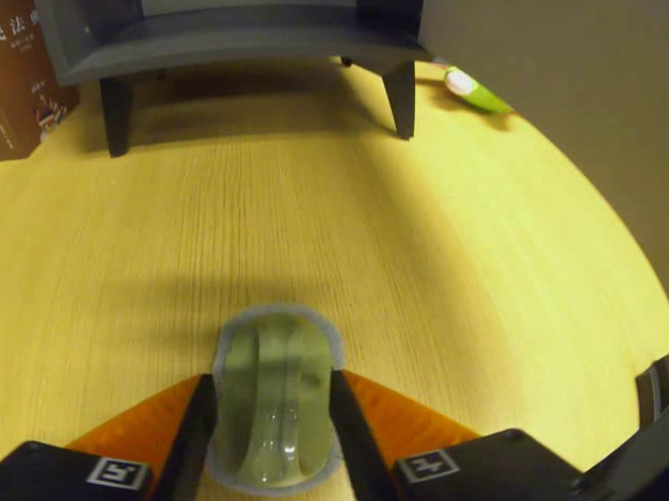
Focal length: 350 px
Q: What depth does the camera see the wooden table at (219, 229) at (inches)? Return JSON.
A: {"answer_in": 10.1}
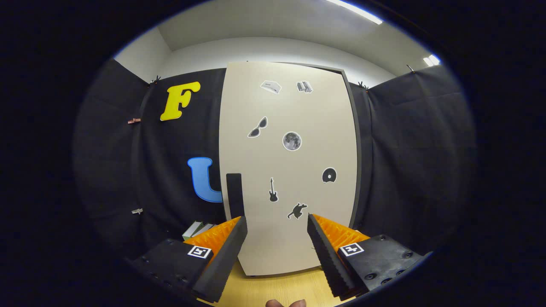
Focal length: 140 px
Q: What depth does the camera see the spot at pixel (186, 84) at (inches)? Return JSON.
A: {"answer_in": 24.7}
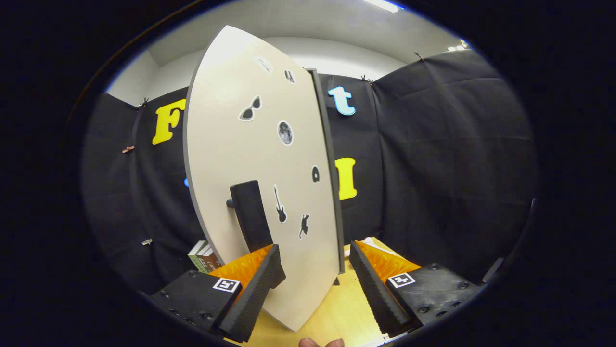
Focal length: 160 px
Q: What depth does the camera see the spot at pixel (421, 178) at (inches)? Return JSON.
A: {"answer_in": 32.7}
